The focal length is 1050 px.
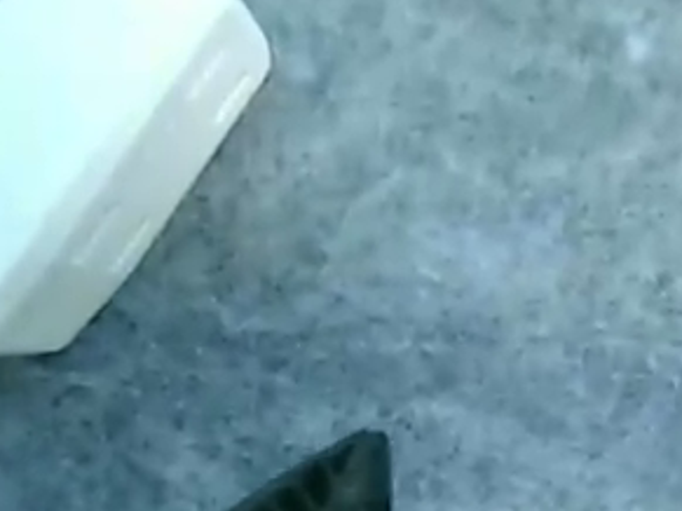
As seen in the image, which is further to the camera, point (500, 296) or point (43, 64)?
point (500, 296)

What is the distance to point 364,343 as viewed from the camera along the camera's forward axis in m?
0.134

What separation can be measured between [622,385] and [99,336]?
0.066 metres

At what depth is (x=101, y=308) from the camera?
13.7 centimetres

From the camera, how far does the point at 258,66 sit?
0.125m

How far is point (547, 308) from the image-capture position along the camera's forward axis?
132 mm

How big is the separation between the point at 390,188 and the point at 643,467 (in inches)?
1.88

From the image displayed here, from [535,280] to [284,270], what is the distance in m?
0.032

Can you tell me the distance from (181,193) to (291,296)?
0.062 feet

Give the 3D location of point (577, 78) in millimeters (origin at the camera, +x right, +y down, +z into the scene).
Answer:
(30, -23, 134)

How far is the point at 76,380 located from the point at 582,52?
7.6 cm

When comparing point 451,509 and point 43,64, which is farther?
point 451,509

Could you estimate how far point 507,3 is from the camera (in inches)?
5.32

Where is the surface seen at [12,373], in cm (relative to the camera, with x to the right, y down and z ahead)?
(-4.0, 1.5, 13.8)

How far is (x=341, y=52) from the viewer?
137 mm

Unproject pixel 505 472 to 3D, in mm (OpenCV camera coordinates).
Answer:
(21, 27, 131)

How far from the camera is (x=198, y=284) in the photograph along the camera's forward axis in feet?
0.447

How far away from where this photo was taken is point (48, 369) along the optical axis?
0.450 ft

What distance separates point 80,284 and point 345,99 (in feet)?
0.132

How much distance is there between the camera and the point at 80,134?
110 millimetres

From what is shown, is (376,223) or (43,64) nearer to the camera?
(43,64)
